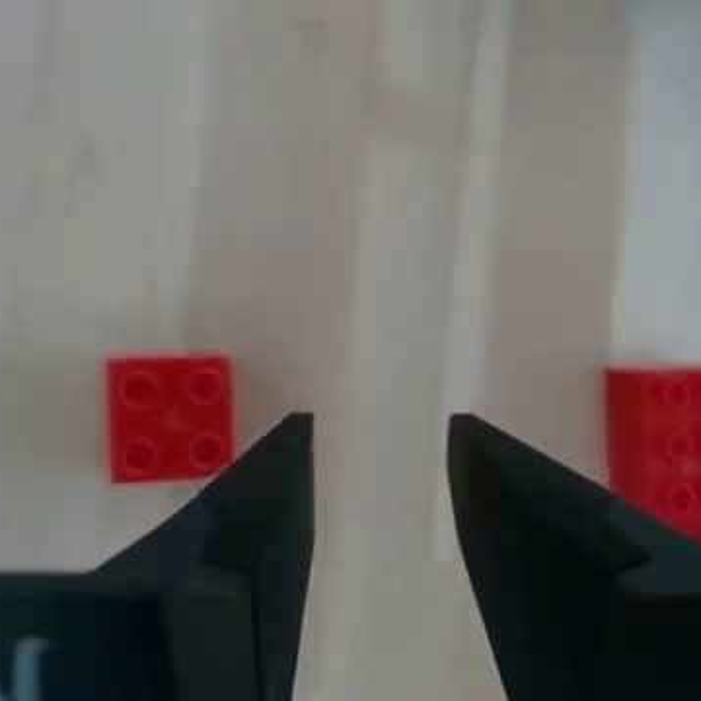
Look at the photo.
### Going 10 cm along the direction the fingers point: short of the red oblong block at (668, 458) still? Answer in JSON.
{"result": false}

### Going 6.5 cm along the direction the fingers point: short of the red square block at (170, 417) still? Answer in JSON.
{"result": false}

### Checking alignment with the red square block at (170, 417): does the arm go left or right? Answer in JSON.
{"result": "left"}

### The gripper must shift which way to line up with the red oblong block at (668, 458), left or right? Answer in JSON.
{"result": "right"}

